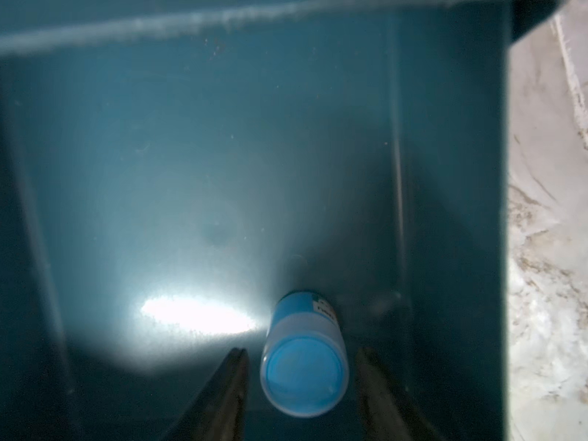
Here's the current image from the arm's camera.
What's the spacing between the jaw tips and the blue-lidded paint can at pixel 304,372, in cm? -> Around 0.5 cm to the blue-lidded paint can at pixel 304,372.
